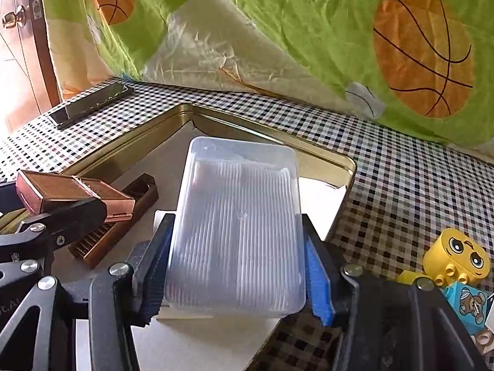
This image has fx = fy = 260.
In camera depth, does carrying the brown comb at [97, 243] to the translucent plastic box at [237, 245] take it farther from the lens or closer to the lens?
closer
To end up at the translucent plastic box at [237, 245], should the brown comb be nudged left or right?
right
Is the translucent plastic box at [237, 245] slimmer than 10 cm? Yes or no?
yes
